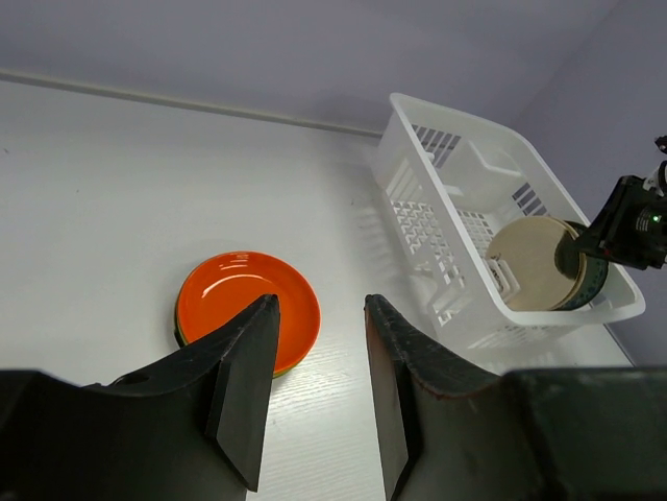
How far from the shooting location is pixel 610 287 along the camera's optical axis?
0.59 meters

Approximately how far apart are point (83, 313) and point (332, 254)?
0.31 metres

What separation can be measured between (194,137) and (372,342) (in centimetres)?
57.2

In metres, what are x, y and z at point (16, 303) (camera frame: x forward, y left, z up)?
(0.378, 0.300, -0.044)

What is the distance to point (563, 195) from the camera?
2.200ft

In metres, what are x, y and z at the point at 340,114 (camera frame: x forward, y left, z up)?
(0.798, -0.008, 0.278)

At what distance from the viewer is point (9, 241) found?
16.08 inches

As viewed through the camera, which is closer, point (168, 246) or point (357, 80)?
point (168, 246)

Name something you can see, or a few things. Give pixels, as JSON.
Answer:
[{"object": "orange-red plate", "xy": [247, 303]}]

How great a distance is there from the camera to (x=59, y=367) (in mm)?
361

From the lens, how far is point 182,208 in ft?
1.71

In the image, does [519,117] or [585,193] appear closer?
[585,193]

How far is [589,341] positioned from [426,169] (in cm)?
44.5

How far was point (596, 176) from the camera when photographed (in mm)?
819

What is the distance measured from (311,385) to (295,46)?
526 millimetres

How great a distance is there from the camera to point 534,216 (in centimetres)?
62.1

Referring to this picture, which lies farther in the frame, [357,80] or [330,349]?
[357,80]

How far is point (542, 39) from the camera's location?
80.1 centimetres
